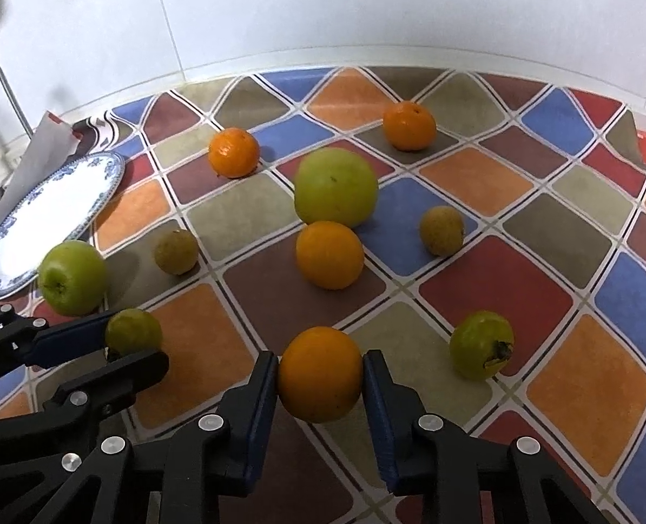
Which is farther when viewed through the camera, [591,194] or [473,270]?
[591,194]

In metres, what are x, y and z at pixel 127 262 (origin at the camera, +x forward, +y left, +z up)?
(0.209, 0.139, 0.000)

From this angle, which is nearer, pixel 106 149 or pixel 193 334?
pixel 193 334

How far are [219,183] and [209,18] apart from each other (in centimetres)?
21.4

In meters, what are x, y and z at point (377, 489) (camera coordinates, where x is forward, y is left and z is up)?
(0.109, -0.022, -0.090)

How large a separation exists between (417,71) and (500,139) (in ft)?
0.341

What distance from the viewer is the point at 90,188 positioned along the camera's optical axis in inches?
11.27

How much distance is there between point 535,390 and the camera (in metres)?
0.124

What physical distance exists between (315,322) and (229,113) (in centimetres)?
27.7

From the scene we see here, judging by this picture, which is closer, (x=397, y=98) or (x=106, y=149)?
(x=397, y=98)

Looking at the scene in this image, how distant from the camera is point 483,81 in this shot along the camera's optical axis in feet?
0.869

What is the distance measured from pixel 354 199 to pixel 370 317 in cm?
6.2

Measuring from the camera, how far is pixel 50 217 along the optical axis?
272 mm

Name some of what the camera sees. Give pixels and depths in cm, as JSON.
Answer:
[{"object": "larger green apple", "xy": [335, 187], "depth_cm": 17.1}]

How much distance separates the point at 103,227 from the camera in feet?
0.790

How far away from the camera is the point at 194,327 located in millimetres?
169

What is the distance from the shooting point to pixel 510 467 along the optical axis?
0.196 ft

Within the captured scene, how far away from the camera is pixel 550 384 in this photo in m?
0.124
